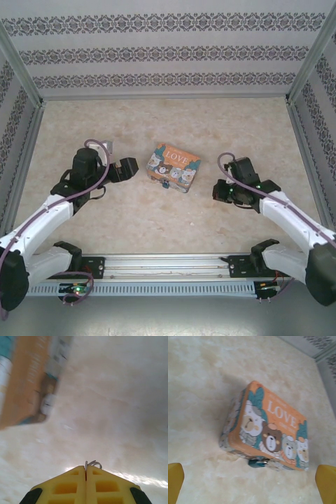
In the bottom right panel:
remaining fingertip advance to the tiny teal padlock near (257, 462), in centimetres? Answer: Something like 13.1cm.
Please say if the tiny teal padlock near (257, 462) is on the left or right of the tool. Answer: The tiny teal padlock near (257, 462)? right.
